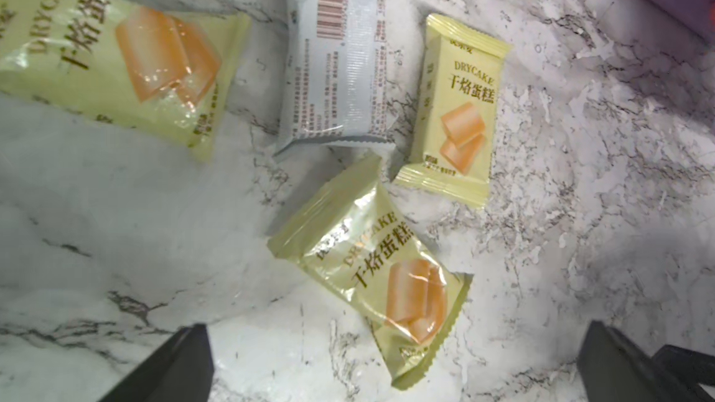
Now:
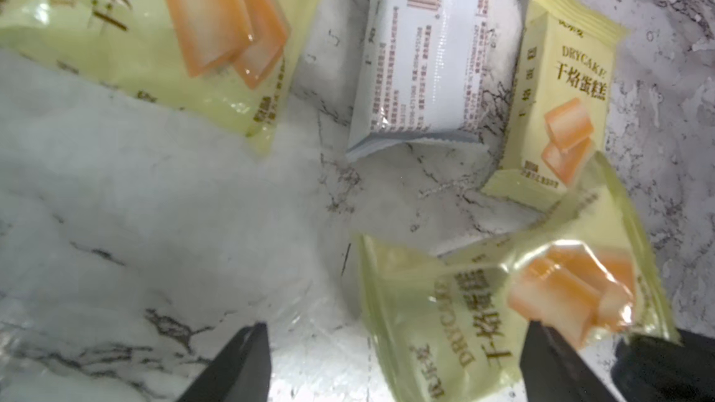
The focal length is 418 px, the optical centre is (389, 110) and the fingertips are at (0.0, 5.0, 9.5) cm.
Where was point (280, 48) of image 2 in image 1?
[213, 76]
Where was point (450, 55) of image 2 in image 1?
[356, 74]
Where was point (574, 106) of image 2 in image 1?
[467, 109]
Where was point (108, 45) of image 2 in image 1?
[74, 81]
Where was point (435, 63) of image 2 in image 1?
[343, 81]
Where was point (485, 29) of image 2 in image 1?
[385, 51]
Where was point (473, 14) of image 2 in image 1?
[373, 40]
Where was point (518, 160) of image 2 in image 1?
[421, 155]
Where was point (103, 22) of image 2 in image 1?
[69, 63]
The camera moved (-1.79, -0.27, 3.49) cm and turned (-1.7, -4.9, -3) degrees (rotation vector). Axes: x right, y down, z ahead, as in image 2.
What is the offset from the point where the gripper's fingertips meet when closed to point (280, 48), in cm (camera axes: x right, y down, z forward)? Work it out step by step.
In image 1: (213, 76)
Lens distortion: small
Corrected for the turn = (213, 76) rotated by (1.7, 4.9, 3) degrees = (255, 57)
Disparity in x = 255 - 280 = -25 px
Pixels from centre = 255 - 389 = -134 px
Depth = (focal length * move right - pixels from centre * move ahead) / disparity = (418 * (-1.79) - (-134) * 3.49) / (-25) = (-748.22 - (-467.66)) / (-25) = -280.56 / (-25) = 11.2 cm
Right of the camera ≈ -2.9 cm
Down from the camera ≈ -1.5 cm
From the fingertips = (right, down, depth) - fingertips = (-2.9, -1.5, 11.2) - (0.0, 5.0, 9.5) = (-2.9, -6.5, 1.7) cm
Between the fingers? no
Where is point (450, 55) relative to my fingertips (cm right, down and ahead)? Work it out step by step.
In image 1: (356, 74)
Lens distortion: small
Corrected for the turn = (356, 74) rotated by (1.7, 4.9, 3) degrees = (394, 61)
Disparity in x = 394 - 450 = -56 px
Pixels from centre = 394 - 389 = 5 px
Depth = (focal length * move right - pixels from centre * move ahead) / disparity = (418 * (-1.79) - 5 * 3.49) / (-56) = (-748.22 - 17.45) / (-56) = -765.67 / (-56) = 13.7 cm
Right of the camera = (x - centre x) * depth / focal length = (450 - 389) * 13.7 / 418 = 2.0 cm
Down from the camera = (y - centre y) * depth / focal length = (55 - 110) * 13.7 / 418 = -1.8 cm
From the fingertips = (right, down, depth) - fingertips = (2.0, -1.8, 13.7) - (0.0, 5.0, 9.5) = (2.0, -6.8, 4.2) cm
Between the fingers? no
